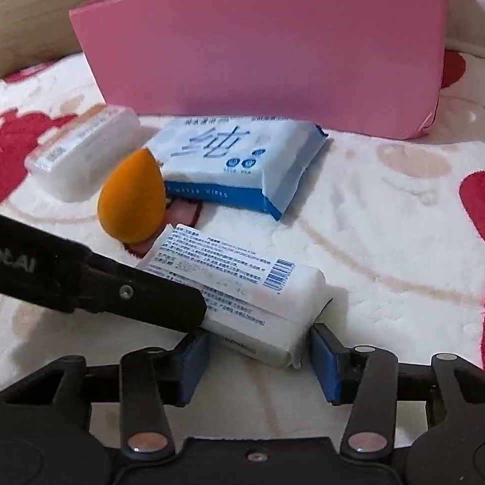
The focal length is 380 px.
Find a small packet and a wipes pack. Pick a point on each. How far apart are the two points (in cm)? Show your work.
Small packet: at (245, 289), depth ≈ 12.9 cm
Wipes pack: at (241, 155), depth ≈ 20.2 cm
Gap in the image plane ≈ 6.6 cm
Depth gap = 20.2 − 12.9 = 7.3 cm
Straight-line distance = √(gap in the image plane² + depth gap²) = √(6.6² + 7.3²) = 9.8 cm
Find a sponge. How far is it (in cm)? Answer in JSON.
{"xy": [133, 200], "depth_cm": 19.2}
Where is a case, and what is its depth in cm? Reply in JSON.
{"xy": [86, 150], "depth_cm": 25.1}
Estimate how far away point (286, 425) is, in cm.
12.8
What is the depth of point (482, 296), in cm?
14.2
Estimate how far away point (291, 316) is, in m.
0.120
